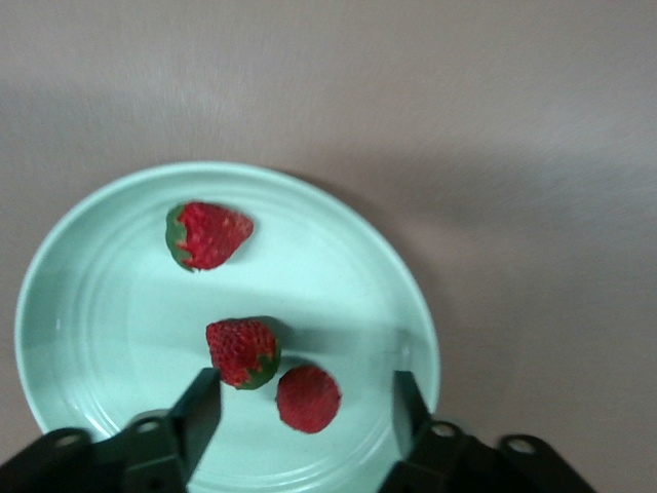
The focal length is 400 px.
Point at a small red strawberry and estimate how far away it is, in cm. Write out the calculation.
Pixel: (206, 233)
Endpoints: (165, 235), (249, 235)
Apparent size = 249 − 165 = 84 px
Real size ≈ 3.7 cm
Distance from the camera = focal length × real size / apparent size = 400 × 3.7 / 84 = 17.6 cm
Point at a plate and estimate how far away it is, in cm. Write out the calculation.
Pixel: (113, 318)
Endpoints: (15, 327), (433, 327)
Apparent size = 433 − 15 = 418 px
Real size ≈ 19.2 cm
Distance from the camera = focal length × real size / apparent size = 400 × 19.2 / 418 = 18.4 cm
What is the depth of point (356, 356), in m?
0.203
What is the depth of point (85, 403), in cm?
20.7
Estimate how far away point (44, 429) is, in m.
0.196
